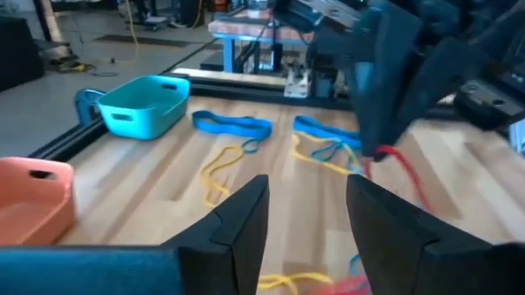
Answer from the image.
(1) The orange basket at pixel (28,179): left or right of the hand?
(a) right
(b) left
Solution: (b)
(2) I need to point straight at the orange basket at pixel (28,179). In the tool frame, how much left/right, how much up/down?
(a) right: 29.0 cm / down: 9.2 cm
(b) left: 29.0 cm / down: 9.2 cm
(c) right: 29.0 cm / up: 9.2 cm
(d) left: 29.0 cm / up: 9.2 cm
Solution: (b)
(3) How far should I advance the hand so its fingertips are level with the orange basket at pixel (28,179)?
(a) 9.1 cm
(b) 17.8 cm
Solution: (b)
